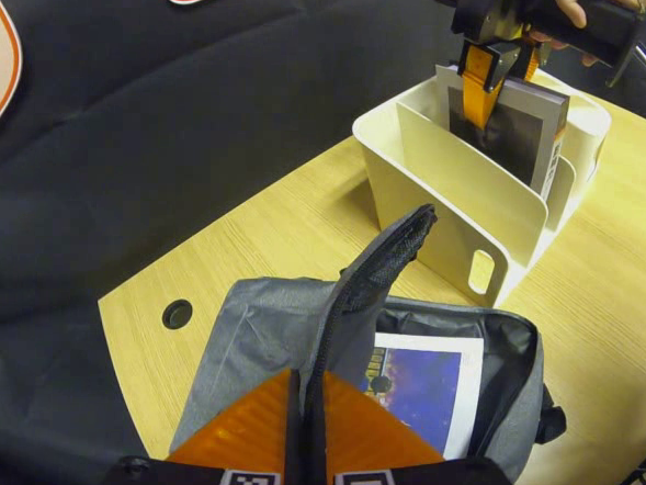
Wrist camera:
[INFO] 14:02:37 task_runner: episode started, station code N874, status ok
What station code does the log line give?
N874

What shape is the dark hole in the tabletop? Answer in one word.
round

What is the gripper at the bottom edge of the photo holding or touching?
the bag's flap

depth from camera for the point at (320, 68)
Measure in centimeters. A rough figure will do.
It's about 52 centimeters away.

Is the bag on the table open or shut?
The bag is open.

